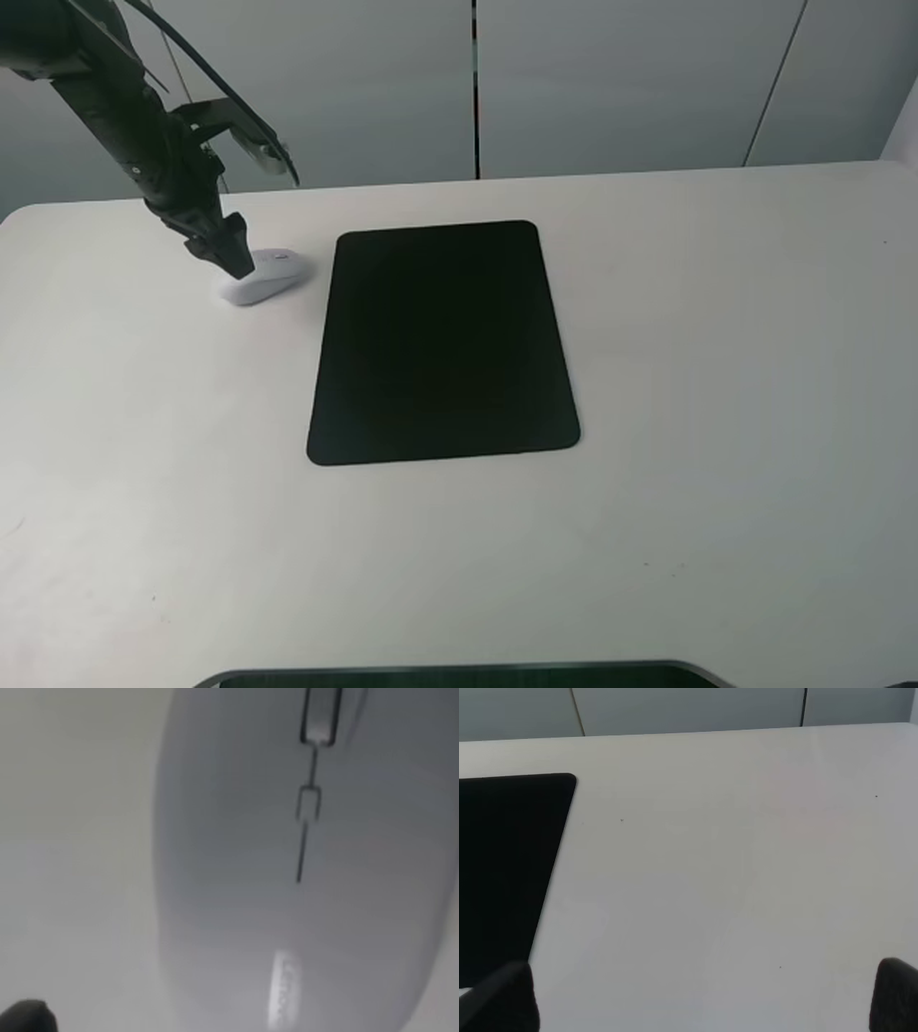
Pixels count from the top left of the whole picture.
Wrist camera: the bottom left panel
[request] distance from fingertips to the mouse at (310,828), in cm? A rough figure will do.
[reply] About 4 centimetres.
